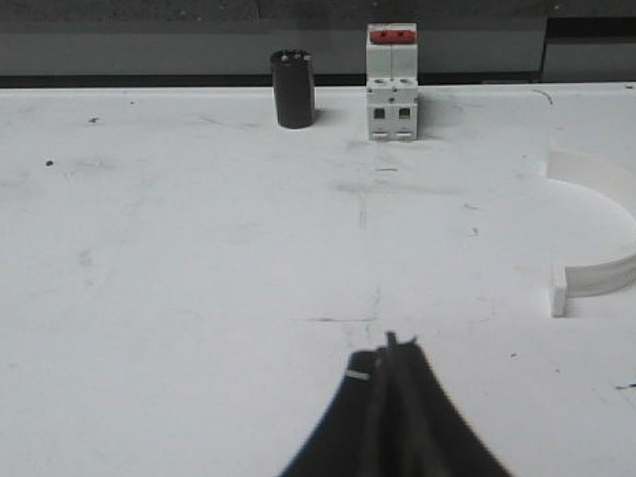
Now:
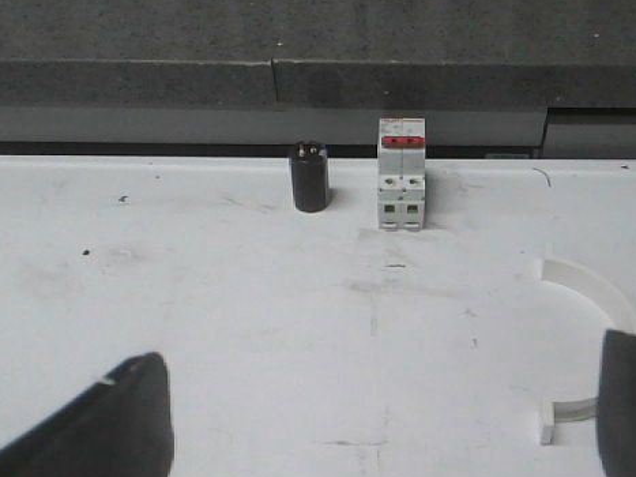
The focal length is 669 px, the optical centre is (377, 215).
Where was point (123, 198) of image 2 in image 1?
[93, 119]
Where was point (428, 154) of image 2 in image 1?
[420, 78]
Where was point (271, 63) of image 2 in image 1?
out of view
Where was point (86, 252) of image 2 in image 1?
[49, 163]
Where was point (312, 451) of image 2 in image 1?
[292, 328]
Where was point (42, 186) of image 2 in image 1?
[9, 111]
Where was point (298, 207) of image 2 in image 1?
[282, 124]
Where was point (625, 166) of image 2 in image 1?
[630, 87]
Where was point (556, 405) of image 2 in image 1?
[569, 272]
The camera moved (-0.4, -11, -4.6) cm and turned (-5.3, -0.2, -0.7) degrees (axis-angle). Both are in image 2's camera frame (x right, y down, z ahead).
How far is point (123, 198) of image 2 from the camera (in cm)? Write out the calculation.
In image 1: (93, 119)
Lens distortion: small
Without the rotation = (93, 119) rotated by (5.3, 0.2, 0.7) degrees = (92, 51)
Disparity in y = 51 − 198 = -147 px
Pixels from centre = 51 − 215 = -164 px
Depth = (focal length × move down − pixels from centre × move ahead) ÷ disparity = (669 × (-11) − (-164) × (-4.6)) ÷ (-147) = (-7359 − 754.4) ÷ (-147) = -8113.4 ÷ (-147) = 55.2 cm
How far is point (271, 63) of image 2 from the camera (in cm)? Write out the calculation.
In image 1: out of view, so can't triangulate
Depth by eye ≈ 53.2 cm
